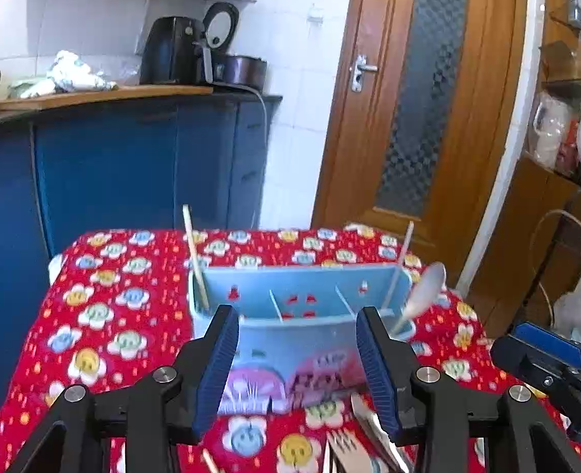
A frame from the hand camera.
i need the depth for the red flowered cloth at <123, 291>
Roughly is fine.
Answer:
About 34 cm
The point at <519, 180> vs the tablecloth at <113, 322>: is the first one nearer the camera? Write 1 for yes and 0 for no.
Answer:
0
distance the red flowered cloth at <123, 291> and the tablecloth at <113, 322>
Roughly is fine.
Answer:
About 6 cm
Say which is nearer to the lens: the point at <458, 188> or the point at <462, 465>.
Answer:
The point at <462, 465>
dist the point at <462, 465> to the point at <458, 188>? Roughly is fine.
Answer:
About 157 cm
